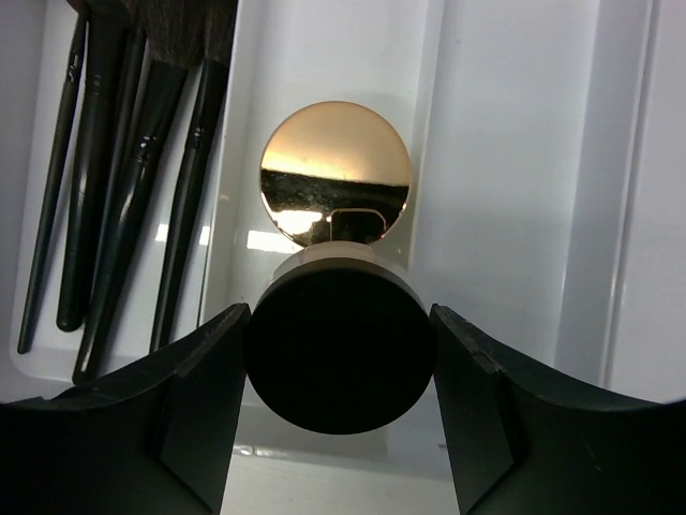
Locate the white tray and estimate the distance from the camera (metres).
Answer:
(515, 161), 0.198 metres

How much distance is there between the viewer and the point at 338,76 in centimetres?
19.7

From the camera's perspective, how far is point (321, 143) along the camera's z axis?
165mm

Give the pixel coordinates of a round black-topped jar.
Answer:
(339, 343)

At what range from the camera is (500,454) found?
8.0 cm

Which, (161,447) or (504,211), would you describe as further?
(504,211)

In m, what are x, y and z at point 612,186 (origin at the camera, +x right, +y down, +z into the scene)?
(0.118, -0.030, 0.181)

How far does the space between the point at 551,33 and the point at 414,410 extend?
189 millimetres

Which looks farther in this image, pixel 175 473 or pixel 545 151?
pixel 545 151

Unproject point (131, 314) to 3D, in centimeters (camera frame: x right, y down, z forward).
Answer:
(-9.8, 2.8, 19.8)

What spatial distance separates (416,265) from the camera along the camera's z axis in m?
0.198

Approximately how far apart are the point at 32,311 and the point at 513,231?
0.229m

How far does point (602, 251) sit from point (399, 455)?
0.431 feet

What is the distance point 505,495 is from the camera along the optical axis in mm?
78

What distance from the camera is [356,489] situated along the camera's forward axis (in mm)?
203

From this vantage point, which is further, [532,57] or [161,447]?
[532,57]

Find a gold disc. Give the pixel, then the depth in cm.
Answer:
(334, 166), 16.5 cm

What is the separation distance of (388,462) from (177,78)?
203mm

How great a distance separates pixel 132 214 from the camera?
0.189 m

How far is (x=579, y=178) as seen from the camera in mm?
196
